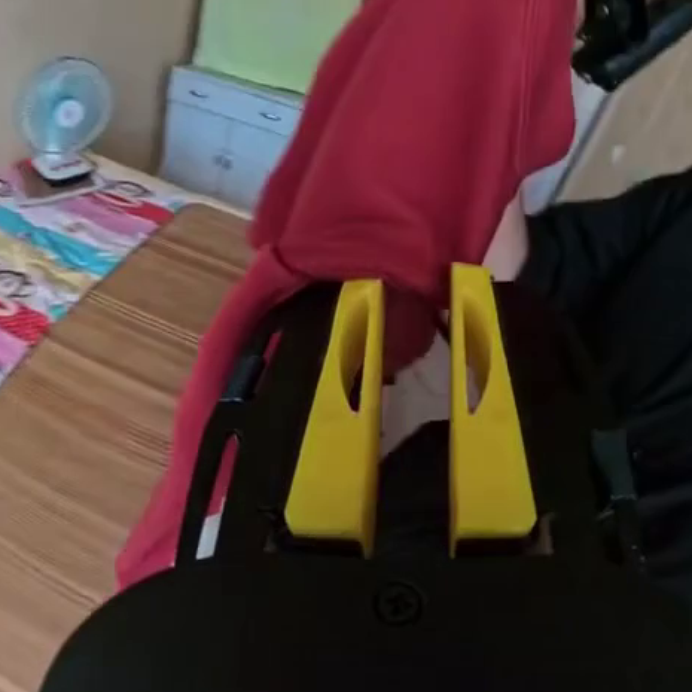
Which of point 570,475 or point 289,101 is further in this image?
point 289,101

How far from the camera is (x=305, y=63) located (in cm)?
184.1

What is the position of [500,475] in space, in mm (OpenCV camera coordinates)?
(27, 24, 70)

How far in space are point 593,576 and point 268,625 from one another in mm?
45

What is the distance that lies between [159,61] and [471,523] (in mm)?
2395

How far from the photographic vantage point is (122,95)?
159.0 centimetres

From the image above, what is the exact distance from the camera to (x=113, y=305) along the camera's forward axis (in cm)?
93.1

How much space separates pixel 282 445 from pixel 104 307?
1.013 metres

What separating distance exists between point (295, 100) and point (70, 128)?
1140 millimetres

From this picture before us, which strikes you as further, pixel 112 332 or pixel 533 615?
pixel 112 332

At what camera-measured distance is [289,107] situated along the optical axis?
6.099 ft

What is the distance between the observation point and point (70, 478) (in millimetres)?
631

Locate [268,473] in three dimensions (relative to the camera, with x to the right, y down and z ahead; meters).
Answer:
(-0.014, 0.023, 0.075)

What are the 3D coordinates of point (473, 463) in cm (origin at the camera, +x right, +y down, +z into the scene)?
(2.2, 2.2, 7.3)

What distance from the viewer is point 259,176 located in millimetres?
2091

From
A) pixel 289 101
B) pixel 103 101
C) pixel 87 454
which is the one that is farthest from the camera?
pixel 289 101

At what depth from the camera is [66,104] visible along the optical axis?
100.8cm

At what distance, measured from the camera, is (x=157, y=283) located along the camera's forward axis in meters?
1.024

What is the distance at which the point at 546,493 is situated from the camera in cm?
6.6

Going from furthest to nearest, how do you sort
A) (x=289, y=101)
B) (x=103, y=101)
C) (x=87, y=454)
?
(x=289, y=101) > (x=103, y=101) > (x=87, y=454)

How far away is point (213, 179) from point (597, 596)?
95.55 inches

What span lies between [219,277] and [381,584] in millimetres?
1129

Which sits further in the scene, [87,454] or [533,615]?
[87,454]
